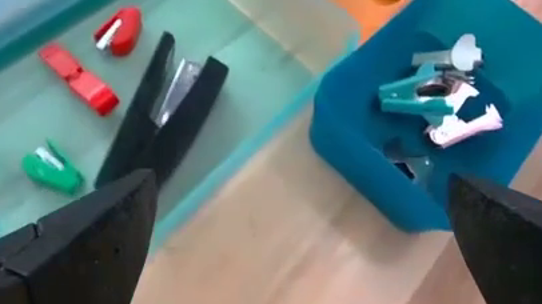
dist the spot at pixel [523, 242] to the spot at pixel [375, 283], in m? 0.23 m
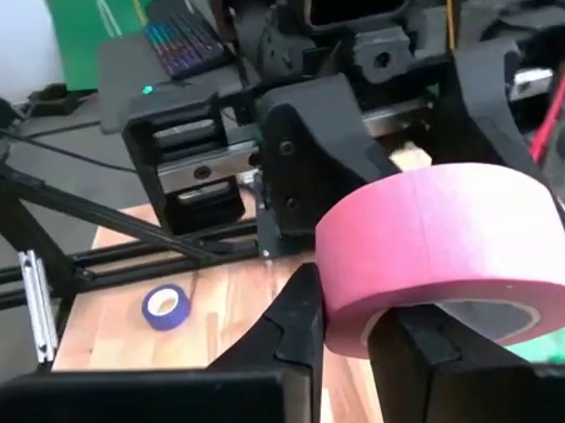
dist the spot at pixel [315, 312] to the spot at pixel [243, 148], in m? 0.09 m
